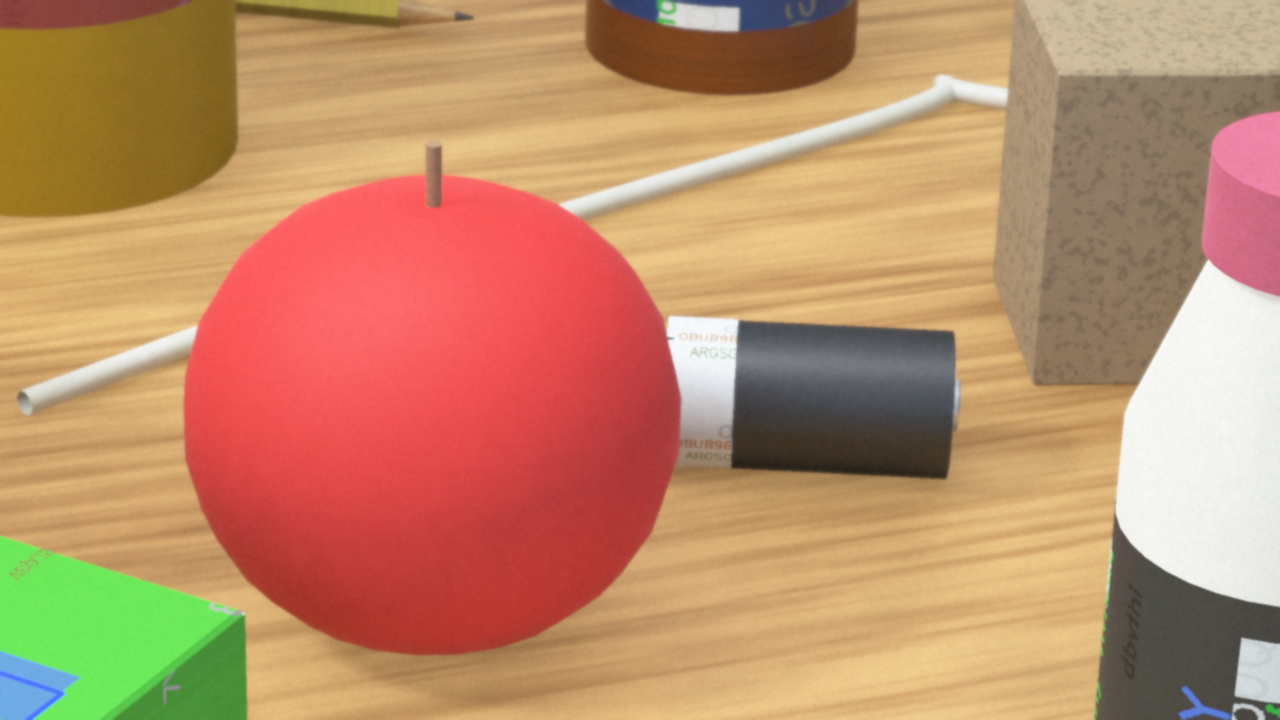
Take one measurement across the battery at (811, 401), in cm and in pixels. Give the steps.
Actual size ≈ 2.6 cm
Opposite edges: (808, 472), (815, 324)
Size in pixels = √((815 − 808)² + (472 − 324)²) = 148 px
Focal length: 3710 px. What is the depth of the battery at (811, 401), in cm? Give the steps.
Depth = focal length × actual size ÷ size in pixels = 3710 × 2.6 ÷ 148 = 65.2 cm
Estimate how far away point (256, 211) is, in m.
0.740
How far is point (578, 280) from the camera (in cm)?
56.4
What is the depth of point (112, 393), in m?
0.668
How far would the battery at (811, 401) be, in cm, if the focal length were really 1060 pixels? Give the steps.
Depth = focal length × actual size ÷ size in pixels = 1060 × 2.6 ÷ 148 = 18.6 cm
